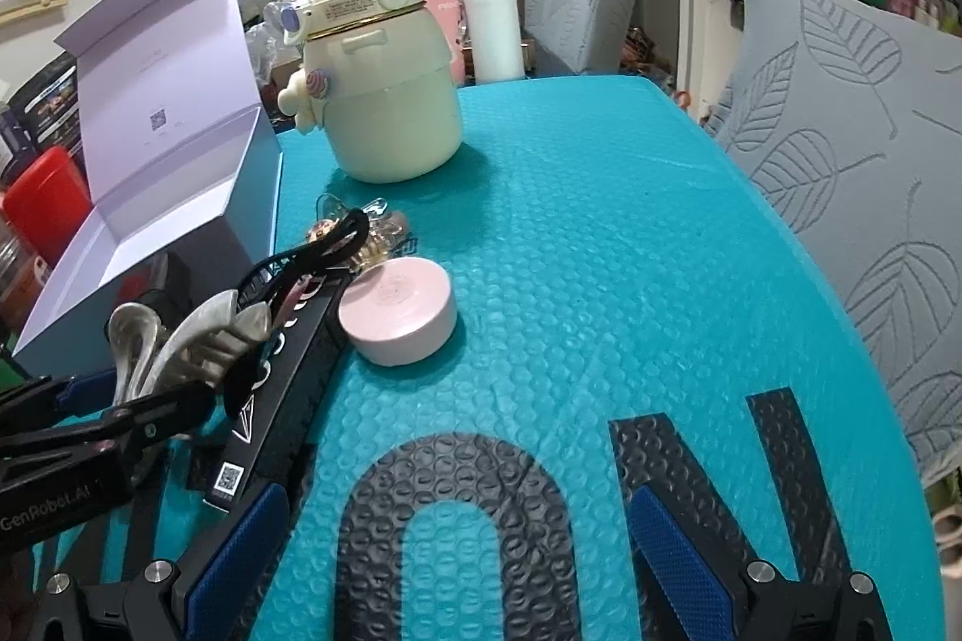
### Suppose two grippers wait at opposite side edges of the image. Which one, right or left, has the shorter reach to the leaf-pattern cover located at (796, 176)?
right

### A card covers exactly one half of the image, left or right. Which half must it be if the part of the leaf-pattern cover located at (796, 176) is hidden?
right

